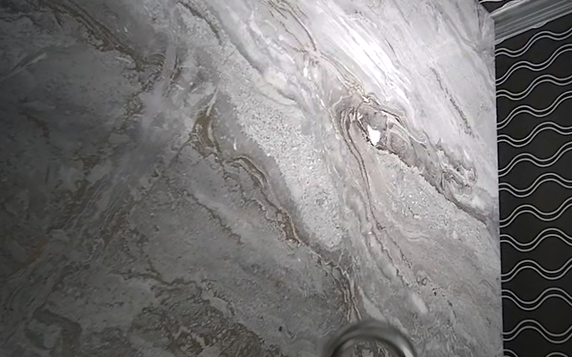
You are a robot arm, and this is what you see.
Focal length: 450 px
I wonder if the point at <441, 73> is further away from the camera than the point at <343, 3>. yes
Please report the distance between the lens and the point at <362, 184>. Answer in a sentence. It's about 0.450 m away.
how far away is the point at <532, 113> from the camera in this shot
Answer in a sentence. That's 0.687 m.
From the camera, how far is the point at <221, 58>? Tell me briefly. About 0.368 m.
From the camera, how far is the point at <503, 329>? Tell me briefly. Roughly 0.633 m.
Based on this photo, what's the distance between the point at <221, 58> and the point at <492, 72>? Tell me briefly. Roughly 0.511 m in a straight line.
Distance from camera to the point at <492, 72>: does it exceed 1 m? no
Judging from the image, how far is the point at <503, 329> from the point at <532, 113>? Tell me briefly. 0.328 m or so.
